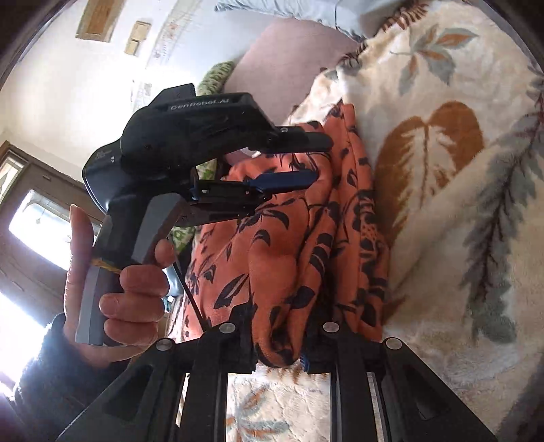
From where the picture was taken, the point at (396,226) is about 5.2 in away.
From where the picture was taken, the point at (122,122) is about 30.0 in away.
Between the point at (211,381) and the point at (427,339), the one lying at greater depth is the point at (427,339).
